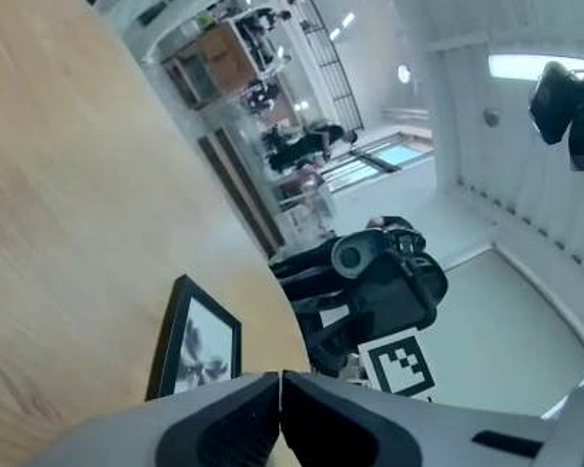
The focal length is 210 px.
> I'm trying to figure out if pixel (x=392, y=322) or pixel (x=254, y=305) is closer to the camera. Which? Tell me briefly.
Closer: pixel (x=254, y=305)
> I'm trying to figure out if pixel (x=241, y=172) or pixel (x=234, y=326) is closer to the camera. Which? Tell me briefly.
Closer: pixel (x=234, y=326)
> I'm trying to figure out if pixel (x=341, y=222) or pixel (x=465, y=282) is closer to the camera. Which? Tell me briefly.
Closer: pixel (x=465, y=282)
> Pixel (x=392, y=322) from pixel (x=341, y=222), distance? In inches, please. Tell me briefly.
Somewhere around 101.2 inches.
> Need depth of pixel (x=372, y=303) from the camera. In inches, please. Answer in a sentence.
That's 41.5 inches.
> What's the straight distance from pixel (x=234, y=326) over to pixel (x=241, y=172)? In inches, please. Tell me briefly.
Estimated: 85.5 inches.
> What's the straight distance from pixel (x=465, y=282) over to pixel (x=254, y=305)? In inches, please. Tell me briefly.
Straight line: 101.1 inches.
